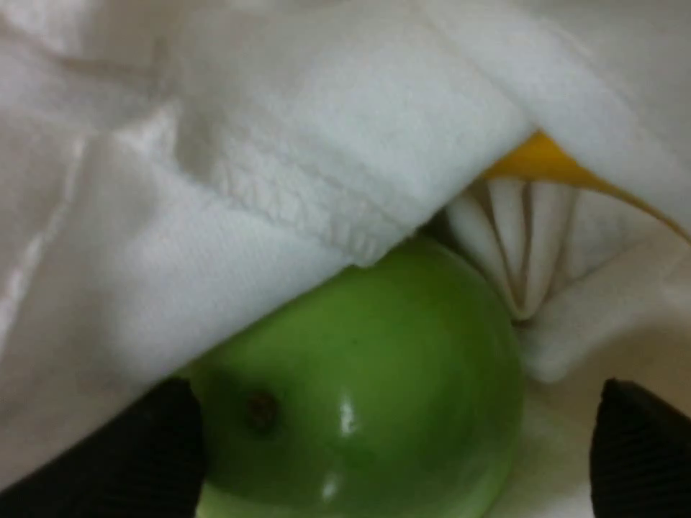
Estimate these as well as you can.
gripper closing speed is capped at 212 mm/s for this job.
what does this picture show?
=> a shiny round green object, like a piece of fruit, sits among rumpled white cloth, with dark gripper tips at the lower edges.
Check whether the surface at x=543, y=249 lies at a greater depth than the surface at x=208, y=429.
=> Yes.
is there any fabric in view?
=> yes, there is
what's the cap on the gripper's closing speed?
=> 212 mm/s
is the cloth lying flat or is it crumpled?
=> it's crumpled, with loose folds.
